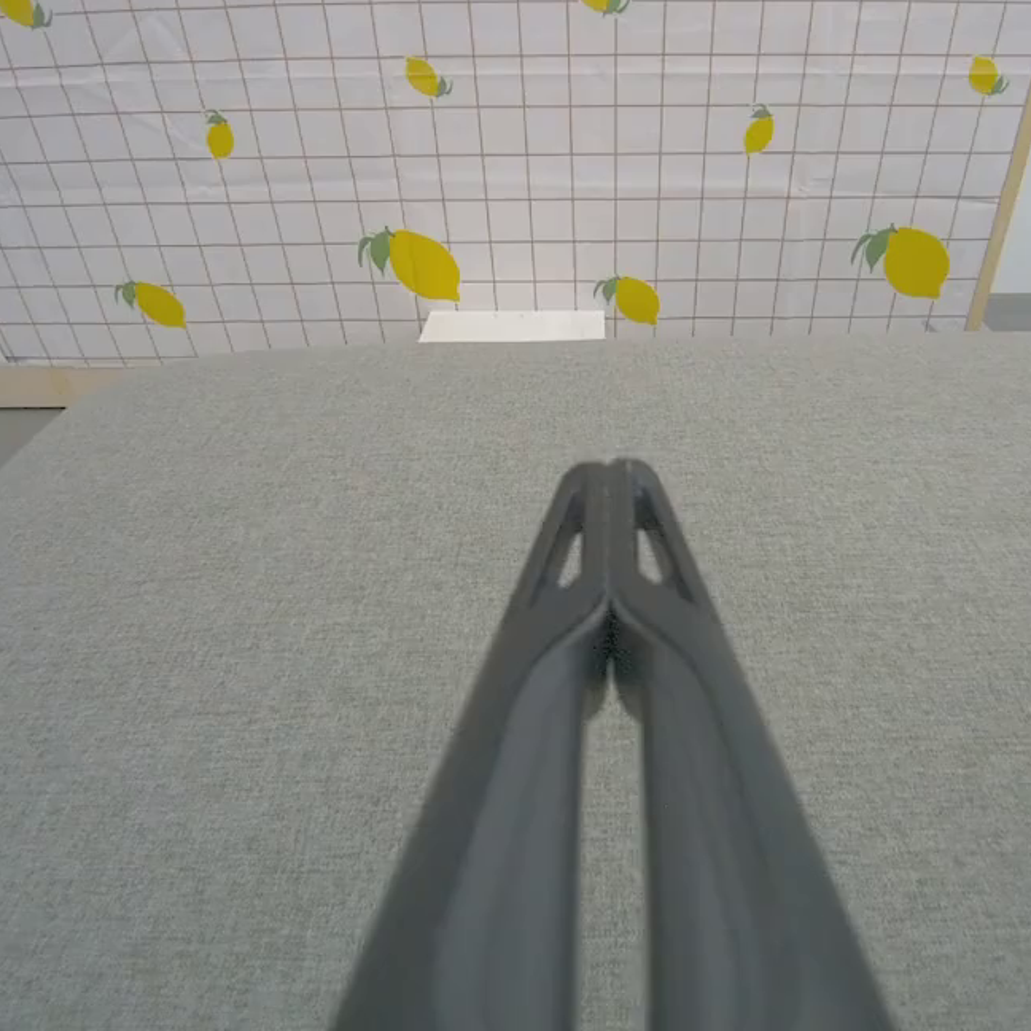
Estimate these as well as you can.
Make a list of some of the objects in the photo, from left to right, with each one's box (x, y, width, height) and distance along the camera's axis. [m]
- lemon print panel: [115, 280, 71, 48], 0.967 m
- lemon print panel: [358, 228, 102, 74], 0.929 m
- lemon print panel: [593, 275, 67, 51], 0.951 m
- lemon print panel: [851, 226, 99, 72], 0.915 m

